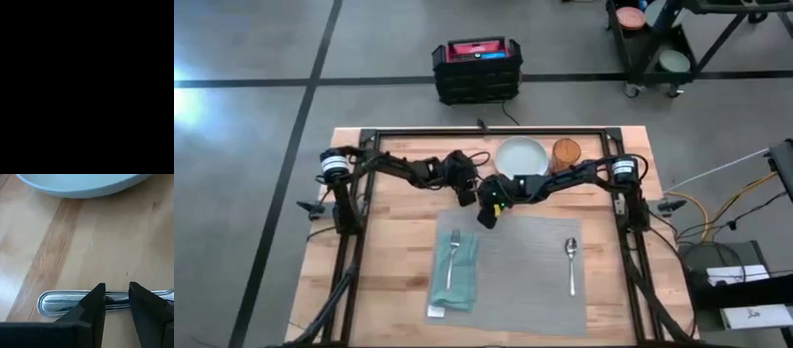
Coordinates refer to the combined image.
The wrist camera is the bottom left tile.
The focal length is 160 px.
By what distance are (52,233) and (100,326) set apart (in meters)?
0.10

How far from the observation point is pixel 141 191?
0.14 metres

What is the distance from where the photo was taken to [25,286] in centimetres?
13.7

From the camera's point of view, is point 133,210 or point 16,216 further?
point 16,216

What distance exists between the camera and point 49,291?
127mm

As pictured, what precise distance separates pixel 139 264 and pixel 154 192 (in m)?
0.07

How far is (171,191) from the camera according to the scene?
5.20 inches

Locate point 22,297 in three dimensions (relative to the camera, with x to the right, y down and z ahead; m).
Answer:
(-0.053, 0.030, 0.135)

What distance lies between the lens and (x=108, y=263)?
0.407 feet

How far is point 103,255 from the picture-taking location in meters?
0.13

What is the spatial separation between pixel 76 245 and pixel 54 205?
5.5 centimetres

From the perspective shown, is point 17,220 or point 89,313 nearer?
point 89,313

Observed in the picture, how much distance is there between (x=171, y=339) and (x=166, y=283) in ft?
0.21

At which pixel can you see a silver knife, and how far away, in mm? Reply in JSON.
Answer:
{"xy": [59, 304], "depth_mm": 116}

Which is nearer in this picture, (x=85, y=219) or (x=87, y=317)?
(x=87, y=317)

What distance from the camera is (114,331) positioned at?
0.10m

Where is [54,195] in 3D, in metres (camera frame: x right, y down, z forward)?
(-0.029, -0.059, 0.146)

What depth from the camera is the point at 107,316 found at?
109 millimetres
